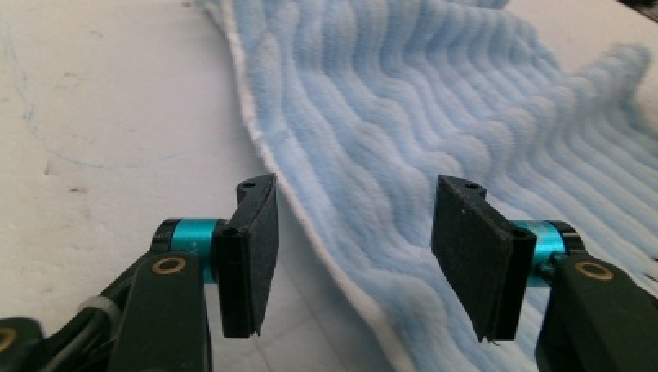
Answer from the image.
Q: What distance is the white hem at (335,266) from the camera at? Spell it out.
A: eleven centimetres
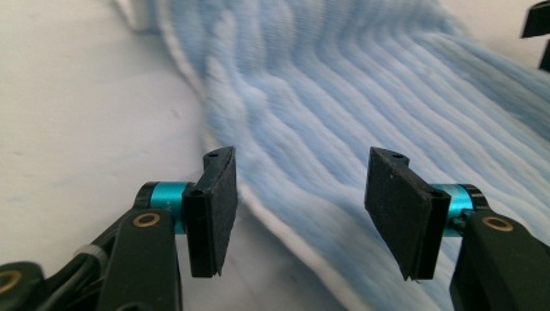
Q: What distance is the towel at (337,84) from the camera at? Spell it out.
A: seventeen centimetres
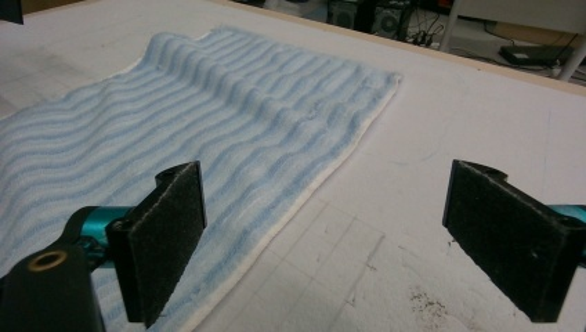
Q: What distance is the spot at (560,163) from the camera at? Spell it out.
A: twenty-two centimetres
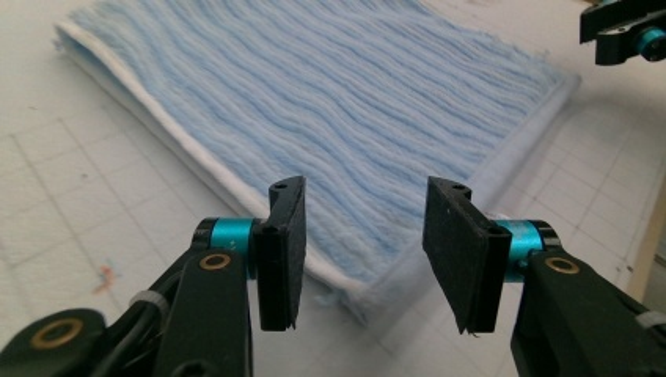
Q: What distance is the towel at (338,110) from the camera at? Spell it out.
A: twenty-one centimetres
